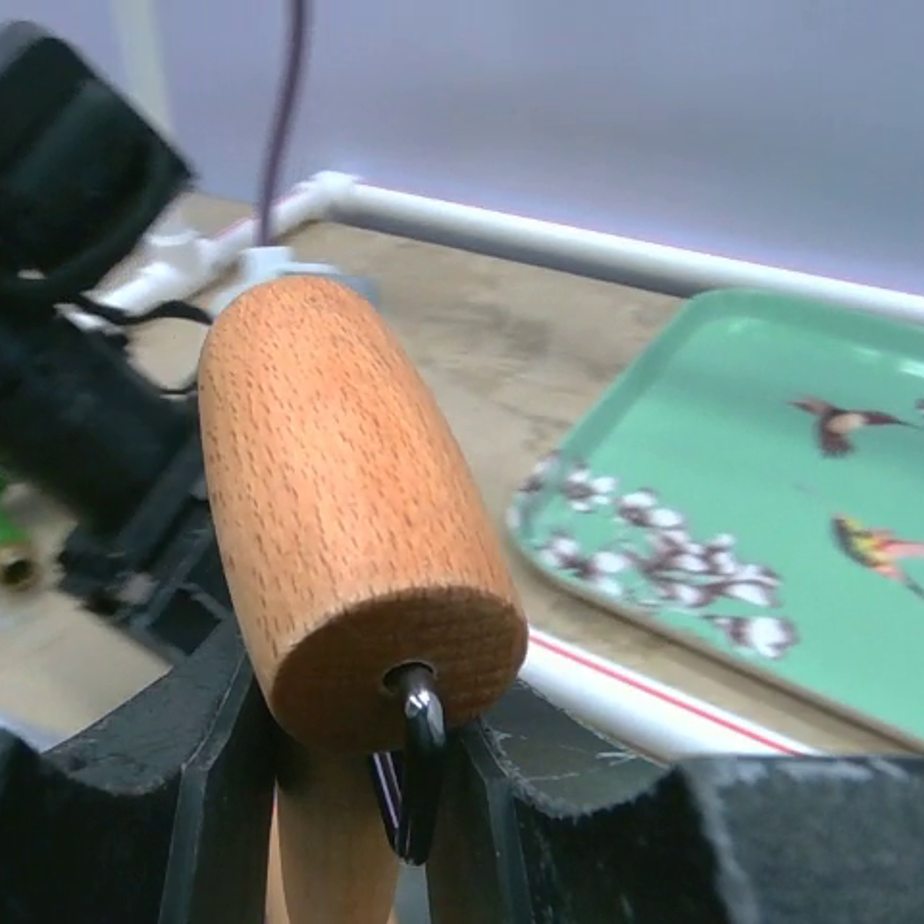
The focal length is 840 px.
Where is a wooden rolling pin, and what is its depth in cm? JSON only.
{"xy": [353, 524], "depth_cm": 8.1}
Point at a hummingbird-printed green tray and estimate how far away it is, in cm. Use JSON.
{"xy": [846, 491], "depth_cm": 41.4}
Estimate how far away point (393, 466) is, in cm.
8.7
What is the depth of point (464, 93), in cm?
63.6
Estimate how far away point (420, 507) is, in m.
0.08
